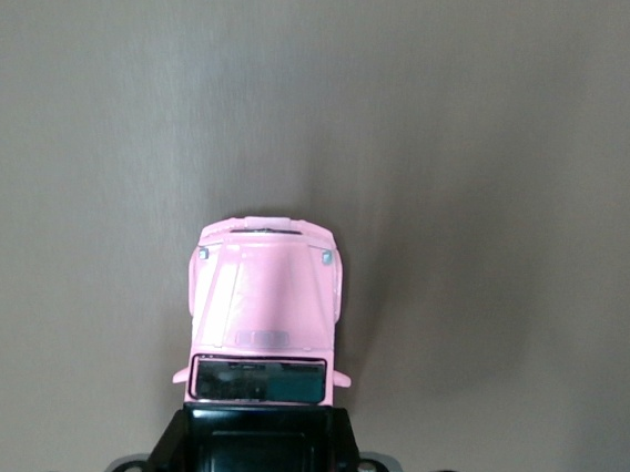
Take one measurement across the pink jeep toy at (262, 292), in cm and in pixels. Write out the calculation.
Real span ≈ 5.8 cm
Edge pixels: (261, 403), (264, 217)
Span in pixels = √((264 - 261)² + (403 - 217)²) = 186 px
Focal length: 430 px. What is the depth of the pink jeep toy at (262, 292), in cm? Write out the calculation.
Distance from the camera = focal length × real span / span in pixels = 430 × 5.8 / 186 = 13.4 cm
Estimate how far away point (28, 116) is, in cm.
14.9
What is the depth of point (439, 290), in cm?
15.9
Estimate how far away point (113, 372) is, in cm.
16.7
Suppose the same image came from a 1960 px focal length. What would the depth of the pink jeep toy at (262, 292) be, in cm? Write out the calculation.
Distance from the camera = focal length × real span / span in pixels = 1960 × 5.8 / 186 = 61.1 cm
